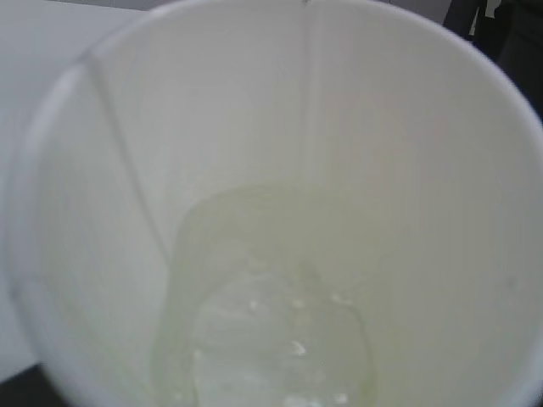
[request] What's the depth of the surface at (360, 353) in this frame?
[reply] about 20.0 centimetres
